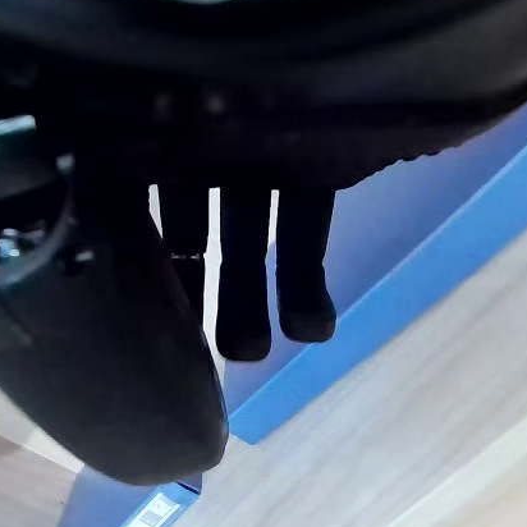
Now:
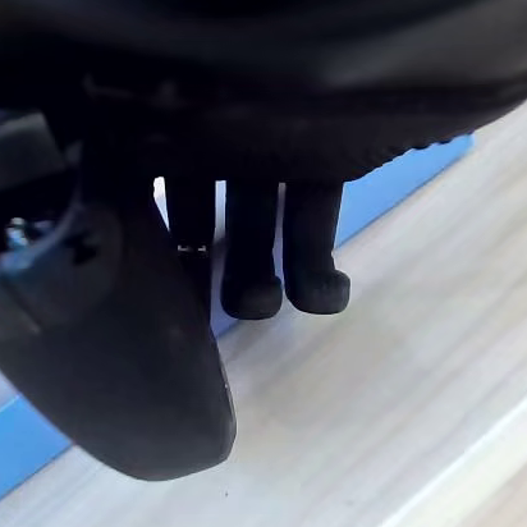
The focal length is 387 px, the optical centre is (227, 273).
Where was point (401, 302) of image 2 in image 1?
out of view
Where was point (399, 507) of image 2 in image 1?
out of view
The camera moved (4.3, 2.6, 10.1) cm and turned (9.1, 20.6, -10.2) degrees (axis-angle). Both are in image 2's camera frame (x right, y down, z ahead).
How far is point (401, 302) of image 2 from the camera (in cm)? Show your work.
Same point in image 1: out of view, so can't triangulate
Estimated depth: about 12.7 cm
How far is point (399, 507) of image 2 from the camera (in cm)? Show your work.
Same point in image 1: out of view, so can't triangulate
Estimated depth: about 8.5 cm
